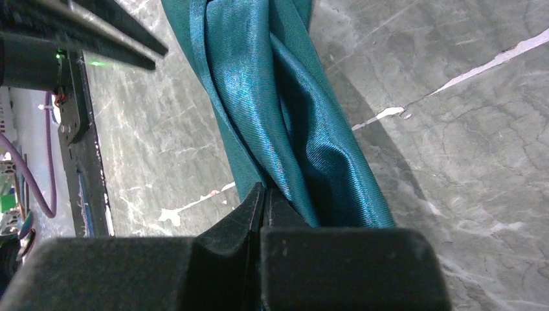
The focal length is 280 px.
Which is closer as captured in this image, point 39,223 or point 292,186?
point 292,186

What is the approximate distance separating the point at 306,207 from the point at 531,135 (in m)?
0.082

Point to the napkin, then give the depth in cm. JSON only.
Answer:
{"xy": [292, 130], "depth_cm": 13.2}

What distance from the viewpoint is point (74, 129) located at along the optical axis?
0.350m

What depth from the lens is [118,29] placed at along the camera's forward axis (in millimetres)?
100

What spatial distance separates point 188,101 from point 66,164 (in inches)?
11.78

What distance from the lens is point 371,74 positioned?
0.122m

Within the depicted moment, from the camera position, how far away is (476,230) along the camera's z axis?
0.329ft

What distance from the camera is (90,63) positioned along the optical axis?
1.101 ft

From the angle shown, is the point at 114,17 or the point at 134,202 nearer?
the point at 114,17

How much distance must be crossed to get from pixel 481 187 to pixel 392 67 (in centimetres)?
5.7

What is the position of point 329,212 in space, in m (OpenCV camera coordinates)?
(0.022, 0.026, 0.125)

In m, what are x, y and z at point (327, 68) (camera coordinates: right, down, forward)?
(0.023, -0.041, 0.136)

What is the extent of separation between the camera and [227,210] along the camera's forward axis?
185 millimetres

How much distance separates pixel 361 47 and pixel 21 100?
2.394 ft

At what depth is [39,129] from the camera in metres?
0.495

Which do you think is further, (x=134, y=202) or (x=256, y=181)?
(x=134, y=202)

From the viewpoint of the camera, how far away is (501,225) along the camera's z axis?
0.314ft
